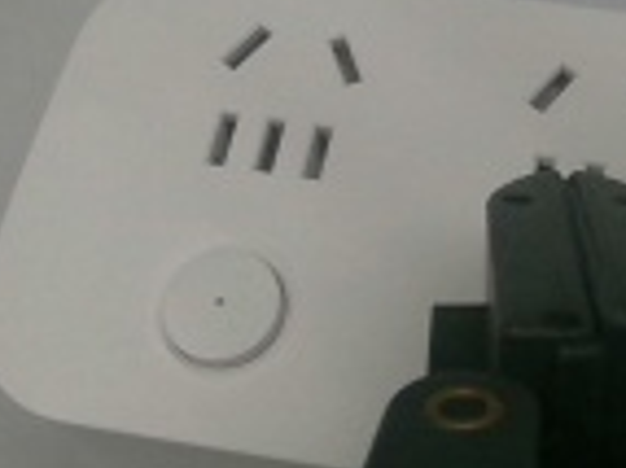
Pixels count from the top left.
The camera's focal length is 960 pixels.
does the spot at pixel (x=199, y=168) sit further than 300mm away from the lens no
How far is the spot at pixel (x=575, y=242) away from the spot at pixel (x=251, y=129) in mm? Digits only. 56
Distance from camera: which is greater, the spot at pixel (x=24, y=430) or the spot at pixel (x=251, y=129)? spot at pixel (x=24, y=430)
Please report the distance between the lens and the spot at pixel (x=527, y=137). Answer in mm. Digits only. 122
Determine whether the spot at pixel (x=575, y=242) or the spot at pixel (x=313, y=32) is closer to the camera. spot at pixel (x=575, y=242)
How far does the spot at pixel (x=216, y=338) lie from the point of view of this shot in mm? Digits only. 116
